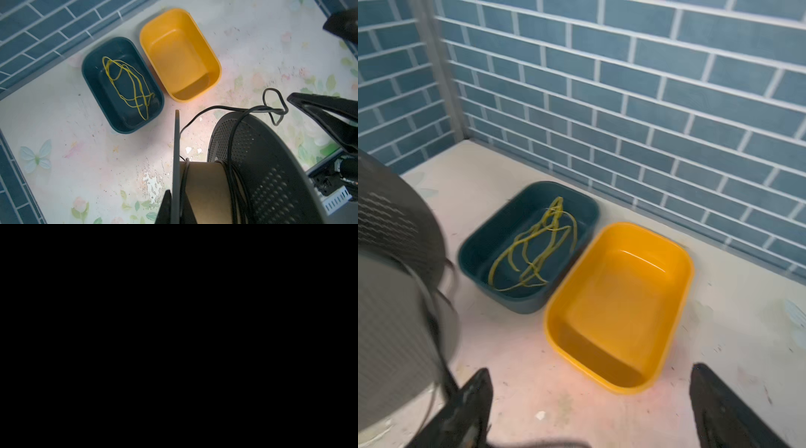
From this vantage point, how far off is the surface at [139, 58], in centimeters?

37.1 centimeters.

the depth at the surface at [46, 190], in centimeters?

39.4 centimeters.

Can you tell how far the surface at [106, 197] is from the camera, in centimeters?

39.1 centimeters.

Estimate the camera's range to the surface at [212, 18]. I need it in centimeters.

42.7 centimeters.

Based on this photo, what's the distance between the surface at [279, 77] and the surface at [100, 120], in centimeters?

60.0 centimeters.

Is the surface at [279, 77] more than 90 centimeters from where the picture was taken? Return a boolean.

False

